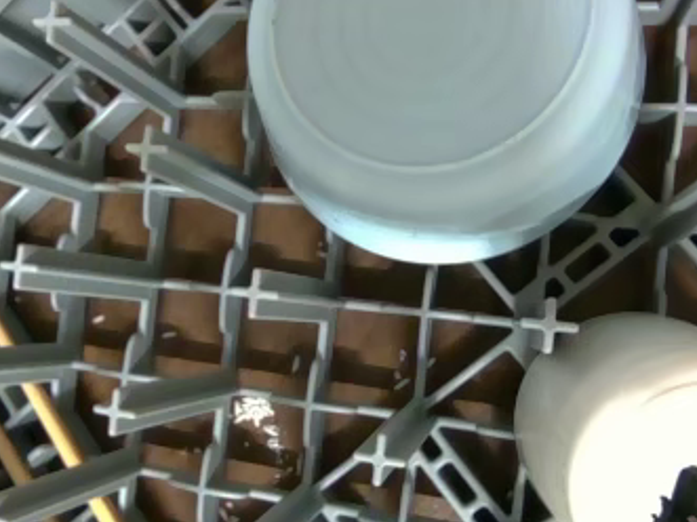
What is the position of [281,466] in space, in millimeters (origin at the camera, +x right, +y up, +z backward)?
(-27, -81, -268)

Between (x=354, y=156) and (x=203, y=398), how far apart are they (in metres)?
0.105

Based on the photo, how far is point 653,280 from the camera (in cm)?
23.0

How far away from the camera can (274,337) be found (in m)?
0.267

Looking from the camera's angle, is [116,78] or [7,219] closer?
[116,78]

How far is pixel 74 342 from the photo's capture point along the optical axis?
0.285m

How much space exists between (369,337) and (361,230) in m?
0.080

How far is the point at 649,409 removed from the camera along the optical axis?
14.1cm

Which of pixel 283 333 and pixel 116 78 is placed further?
pixel 283 333

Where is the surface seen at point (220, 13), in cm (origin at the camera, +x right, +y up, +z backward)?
(-5.2, 9.9, -27.5)

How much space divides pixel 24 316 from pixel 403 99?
0.210 meters

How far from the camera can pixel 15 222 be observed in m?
0.295

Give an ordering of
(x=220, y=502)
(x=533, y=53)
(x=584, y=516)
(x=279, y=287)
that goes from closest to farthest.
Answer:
(x=584, y=516) → (x=533, y=53) → (x=279, y=287) → (x=220, y=502)

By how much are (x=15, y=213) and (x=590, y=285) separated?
0.237m

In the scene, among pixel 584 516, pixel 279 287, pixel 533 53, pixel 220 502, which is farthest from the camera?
pixel 220 502

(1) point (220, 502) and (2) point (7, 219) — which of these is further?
(2) point (7, 219)

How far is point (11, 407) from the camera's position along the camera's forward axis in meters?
0.278

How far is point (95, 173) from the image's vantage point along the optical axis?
0.932 ft

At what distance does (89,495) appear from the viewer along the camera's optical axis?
233 millimetres

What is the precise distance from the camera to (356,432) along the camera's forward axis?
0.837 ft

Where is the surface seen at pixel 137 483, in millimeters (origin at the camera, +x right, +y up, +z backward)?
(-87, -92, -275)

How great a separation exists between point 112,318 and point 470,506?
16.4 centimetres

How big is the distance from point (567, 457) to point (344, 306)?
113 millimetres
